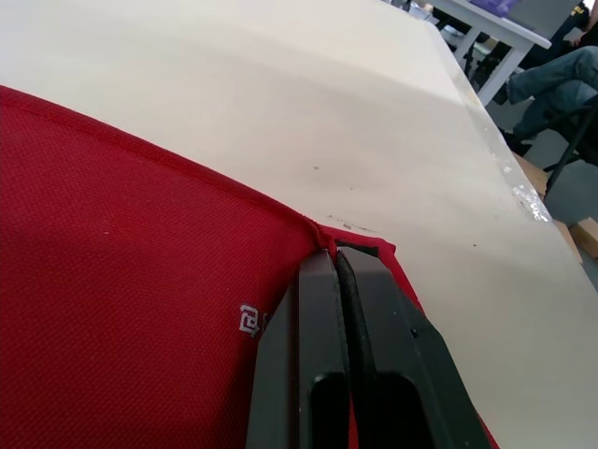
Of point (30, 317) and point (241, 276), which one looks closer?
point (30, 317)

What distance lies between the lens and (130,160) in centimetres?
9.7

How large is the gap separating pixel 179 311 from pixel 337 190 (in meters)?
0.106

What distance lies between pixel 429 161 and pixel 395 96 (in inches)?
2.72

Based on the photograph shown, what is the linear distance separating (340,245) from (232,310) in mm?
41

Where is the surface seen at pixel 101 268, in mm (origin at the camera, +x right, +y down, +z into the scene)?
(-42, 9, 77)

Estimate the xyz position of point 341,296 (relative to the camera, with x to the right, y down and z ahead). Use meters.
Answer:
(0.008, 0.014, 0.074)

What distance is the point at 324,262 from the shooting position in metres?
0.085

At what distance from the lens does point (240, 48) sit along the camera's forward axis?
0.730ft

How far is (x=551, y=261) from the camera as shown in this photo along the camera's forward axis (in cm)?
20.8

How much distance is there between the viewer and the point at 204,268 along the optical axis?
8.7 centimetres

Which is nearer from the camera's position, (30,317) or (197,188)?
(30,317)

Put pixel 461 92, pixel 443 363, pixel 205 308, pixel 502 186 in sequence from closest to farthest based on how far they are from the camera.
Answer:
pixel 443 363
pixel 205 308
pixel 502 186
pixel 461 92

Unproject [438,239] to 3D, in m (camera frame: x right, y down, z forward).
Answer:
(0.067, 0.007, 0.177)

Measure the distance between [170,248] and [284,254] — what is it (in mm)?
30

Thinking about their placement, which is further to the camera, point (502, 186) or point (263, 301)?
point (502, 186)

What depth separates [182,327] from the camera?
7.8 cm

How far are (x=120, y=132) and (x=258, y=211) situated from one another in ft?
0.144

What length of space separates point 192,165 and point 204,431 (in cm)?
6.8

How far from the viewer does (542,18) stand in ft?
2.959

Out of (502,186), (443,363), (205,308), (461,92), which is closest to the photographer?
(443,363)

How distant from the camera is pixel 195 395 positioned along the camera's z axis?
7.1cm

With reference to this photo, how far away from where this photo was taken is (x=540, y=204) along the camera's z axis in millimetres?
250
